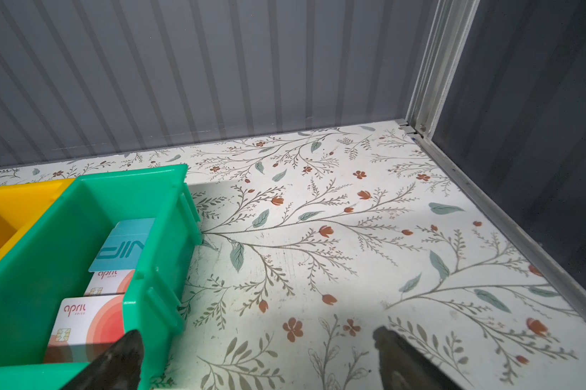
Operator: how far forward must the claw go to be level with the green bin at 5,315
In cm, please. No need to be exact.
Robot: 5
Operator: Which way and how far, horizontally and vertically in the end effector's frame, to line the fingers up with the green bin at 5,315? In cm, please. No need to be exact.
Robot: left by 18, down by 5
